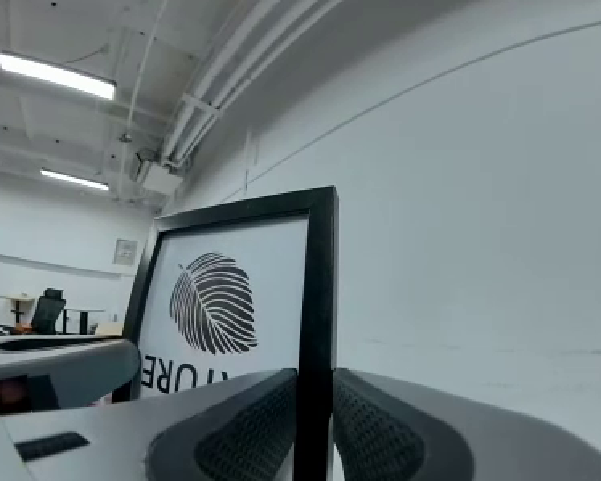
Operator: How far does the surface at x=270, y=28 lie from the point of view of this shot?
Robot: approximately 1.265 meters
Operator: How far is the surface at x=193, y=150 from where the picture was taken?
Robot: approximately 3.728 meters
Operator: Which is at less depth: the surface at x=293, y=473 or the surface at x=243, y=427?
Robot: the surface at x=243, y=427
